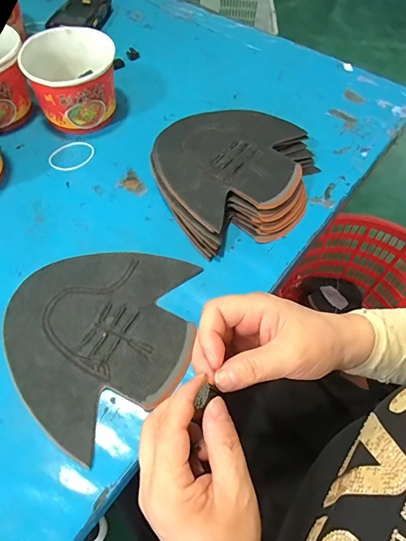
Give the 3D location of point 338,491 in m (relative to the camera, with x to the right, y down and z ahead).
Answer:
(0.084, 0.137, 0.232)

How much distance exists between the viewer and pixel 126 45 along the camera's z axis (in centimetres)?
63.3

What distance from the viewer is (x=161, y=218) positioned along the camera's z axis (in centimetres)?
43.6

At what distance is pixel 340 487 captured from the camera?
0.767 ft

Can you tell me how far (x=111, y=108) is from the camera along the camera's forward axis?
51.2 centimetres

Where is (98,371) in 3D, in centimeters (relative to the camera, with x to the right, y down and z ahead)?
(-9.2, 8.9, 33.1)

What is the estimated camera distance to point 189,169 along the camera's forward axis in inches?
17.01

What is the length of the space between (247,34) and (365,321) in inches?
24.27

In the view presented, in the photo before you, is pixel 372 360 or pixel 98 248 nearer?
pixel 372 360

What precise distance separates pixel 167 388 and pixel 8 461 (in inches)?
5.36

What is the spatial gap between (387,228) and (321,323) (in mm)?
919

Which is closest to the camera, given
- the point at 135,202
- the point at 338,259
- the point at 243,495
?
the point at 243,495

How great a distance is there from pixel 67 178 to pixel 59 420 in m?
0.290

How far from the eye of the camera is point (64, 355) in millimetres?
340

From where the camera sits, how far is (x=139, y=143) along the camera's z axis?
509mm

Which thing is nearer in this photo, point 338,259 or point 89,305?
point 89,305

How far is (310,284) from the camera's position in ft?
4.137

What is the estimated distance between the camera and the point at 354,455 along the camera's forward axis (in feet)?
0.786

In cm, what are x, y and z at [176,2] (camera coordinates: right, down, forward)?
(-5.3, -52.9, 74.0)

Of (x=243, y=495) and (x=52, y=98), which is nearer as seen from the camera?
(x=243, y=495)

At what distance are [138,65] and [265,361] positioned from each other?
1.811ft

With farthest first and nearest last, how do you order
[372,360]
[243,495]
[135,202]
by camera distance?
[135,202], [372,360], [243,495]

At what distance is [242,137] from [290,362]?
1.013ft
